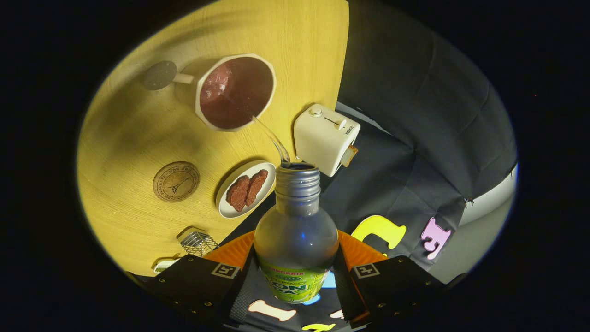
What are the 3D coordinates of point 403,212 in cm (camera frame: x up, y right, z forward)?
(-26.6, 59.2, 68.3)

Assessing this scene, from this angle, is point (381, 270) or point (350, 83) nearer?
point (381, 270)

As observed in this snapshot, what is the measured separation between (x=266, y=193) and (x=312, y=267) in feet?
1.32

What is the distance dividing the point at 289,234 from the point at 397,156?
100.1 cm

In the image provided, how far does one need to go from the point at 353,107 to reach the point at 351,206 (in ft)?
2.57

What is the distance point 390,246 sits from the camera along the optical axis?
0.60 meters

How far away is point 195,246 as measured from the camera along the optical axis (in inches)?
10.99

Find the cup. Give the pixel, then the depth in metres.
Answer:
(236, 92), 0.155 metres

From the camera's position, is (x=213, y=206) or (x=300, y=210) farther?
(x=213, y=206)

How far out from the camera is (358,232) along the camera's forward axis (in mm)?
640

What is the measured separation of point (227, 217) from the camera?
14.19 inches

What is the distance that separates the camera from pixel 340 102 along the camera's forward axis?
0.99 meters

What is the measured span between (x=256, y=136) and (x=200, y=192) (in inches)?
7.42

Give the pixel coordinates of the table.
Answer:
(138,138)

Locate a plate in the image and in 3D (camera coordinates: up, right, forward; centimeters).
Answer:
(226, 208), at (-11.0, -19.3, 35.7)

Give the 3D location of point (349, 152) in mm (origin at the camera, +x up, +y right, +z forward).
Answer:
(67, 154, 443)

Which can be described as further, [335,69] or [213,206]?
[335,69]

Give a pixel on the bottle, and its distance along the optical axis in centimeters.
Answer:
[296, 230], 8.9 centimeters

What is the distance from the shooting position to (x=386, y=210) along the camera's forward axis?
688 mm

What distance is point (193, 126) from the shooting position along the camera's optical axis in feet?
0.59

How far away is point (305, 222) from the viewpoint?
0.09 metres
